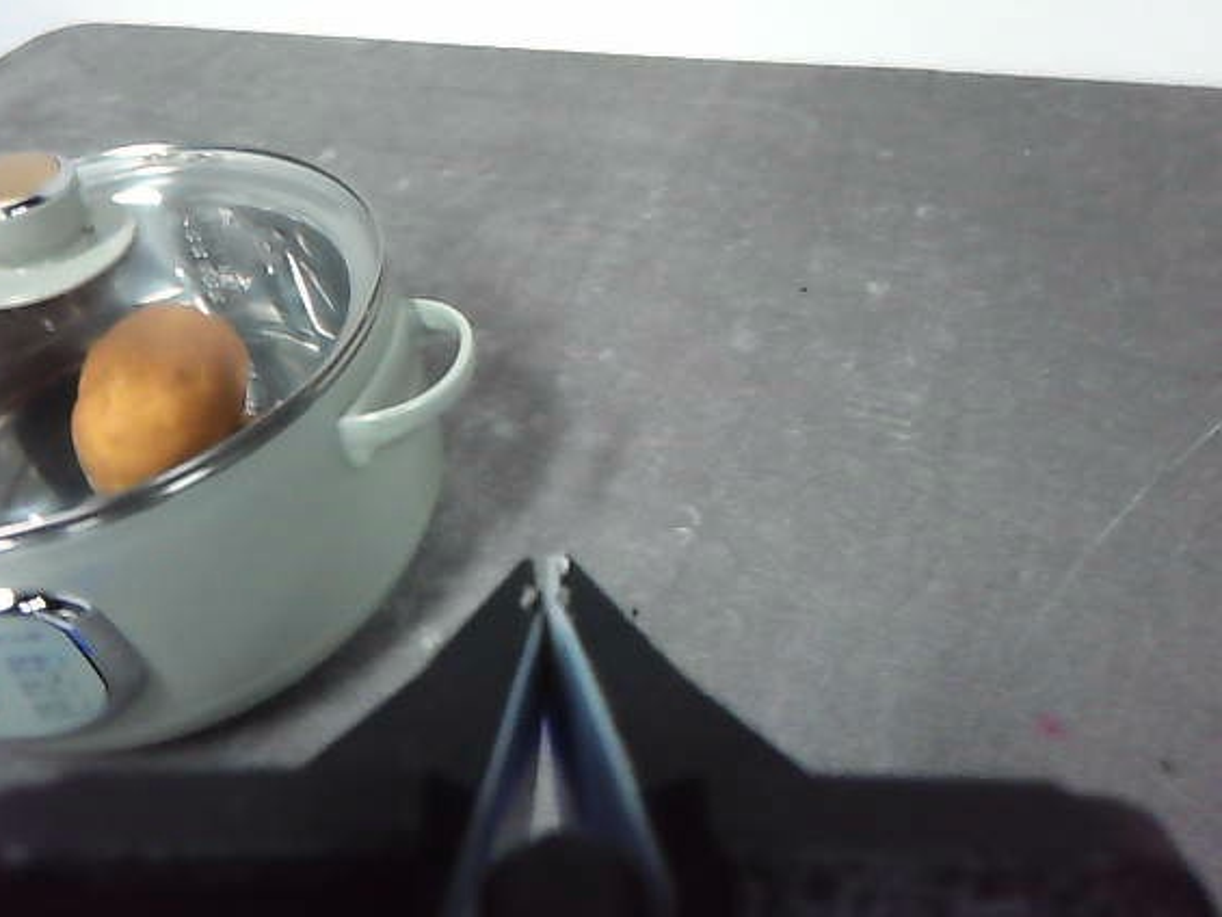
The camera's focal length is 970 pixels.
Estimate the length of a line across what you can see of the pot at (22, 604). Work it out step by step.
Actual size ≈ 24.8 cm
Opposite edges: (155, 145), (155, 740)
Apparent size = 740 - 145 = 595 px
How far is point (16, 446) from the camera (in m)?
0.441
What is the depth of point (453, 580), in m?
0.432
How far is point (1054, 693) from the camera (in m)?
0.366
